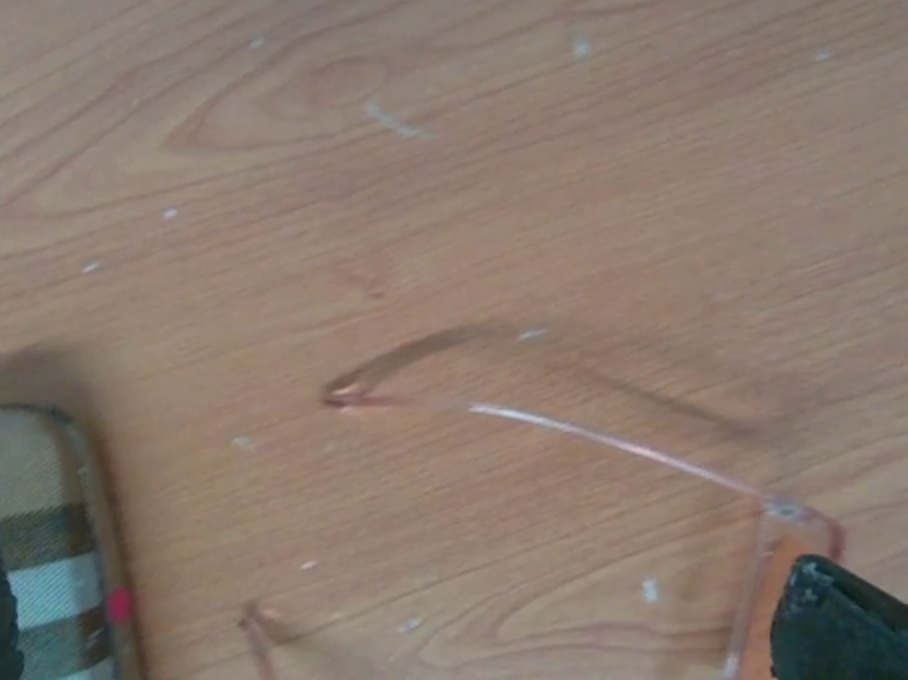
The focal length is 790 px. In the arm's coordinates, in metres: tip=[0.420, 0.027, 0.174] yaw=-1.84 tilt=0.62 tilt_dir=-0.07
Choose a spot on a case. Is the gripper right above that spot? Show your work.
Case: at (45, 615)
Spot straight below the gripper: (470, 469)
Error right in the image ≈ -0.126 m
Error up in the image ≈ -0.041 m
Image right, in the arm's axes = (cos(yaw), sin(yaw)) = (cos(-1.84), sin(-1.84)) = (-0.266, -0.964)
Image up, in the arm's axes = (-sin(yaw), cos(yaw)) = (0.964, -0.266)
Move = error right × image right + error up × image up = -0.126 × (-0.266, -0.964) + (-0.041) × (0.964, -0.266) = (-0.006, 0.132) m
Goal = tip + move = (0.420, 0.027) + (-0.006, 0.132) = (0.414, 0.159) m
Distance to move = √((-0.006)² + 0.132²) = 0.132 m
Lined up (within 0.02 m)? 0.132 ≥ 0.02, so no
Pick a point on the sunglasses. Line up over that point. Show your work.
Sunglasses: at (609, 443)
Spot straight below the gripper: (470, 469)
Error right in the image ≈ 0.044 m
Error up in the image ≈ 0.008 m
Image right, in the arm's axes = (cos(yaw), sin(yaw)) = (cos(-1.84), sin(-1.84)) = (-0.266, -0.964)
Image up, in the arm's axes = (-sin(yaw), cos(yaw)) = (0.964, -0.266)
Move = error right × image right + error up × image up = 0.044 × (-0.266, -0.964) + 0.008 × (0.964, -0.266) = (-0.004, -0.045) m
Goal = tip + move = (0.420, 0.027) + (-0.004, -0.045) = (0.416, -0.018) m
Distance to move = √((-0.004)² + (-0.045)²) = 0.045 m
Already lined up (within 0.02 m)? 0.045 ≥ 0.02, so no
